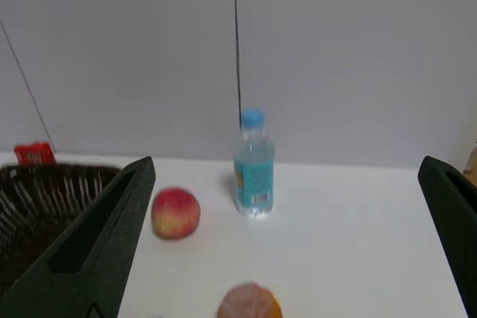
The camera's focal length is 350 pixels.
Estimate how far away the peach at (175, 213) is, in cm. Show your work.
Physical span ~ 7.7 cm
Edges: (175, 187), (175, 239)
Apparent span = 239 - 187 = 52 px
Depth = focal length * physical span / apparent span = 350 * 7.7 / 52 = 51.8 cm
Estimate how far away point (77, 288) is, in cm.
7.3
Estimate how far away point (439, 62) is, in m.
0.560
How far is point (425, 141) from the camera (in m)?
0.651
